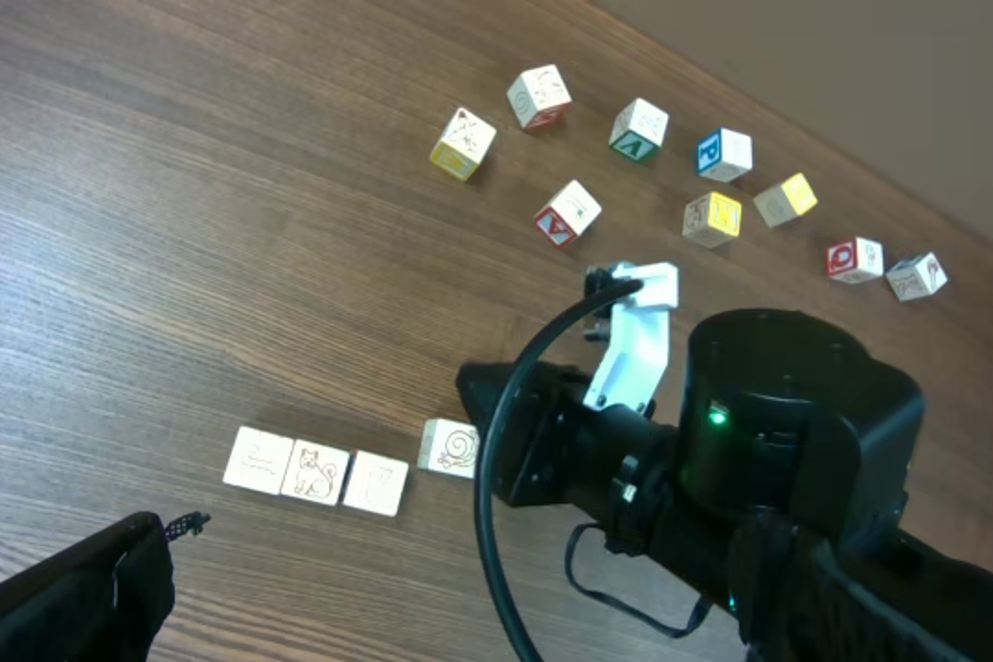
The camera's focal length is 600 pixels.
Question: If a wipe transition reveals the image starting from the right edge, is the gripper revealed before or after the white cube located at (x=377, y=477)?
Answer: Before

Question: If a tool sits on the left side of the yellow cube located at (x=712, y=212) in the camera's view and pushes it sideways, will the yellow cube located at (x=712, y=212) move away from the gripper?
Answer: Yes

Question: If you counted objects on each side of the photo's vertical midline, which side's count, right or left, would include the yellow cube located at (x=712, y=212)?
Answer: Right

Question: A graduated filter darkens the photo progressively toward its bottom edge. Which of the white cube located at (x=377, y=477) or the yellow cube located at (x=712, y=212) gets darkened more?
Answer: The white cube

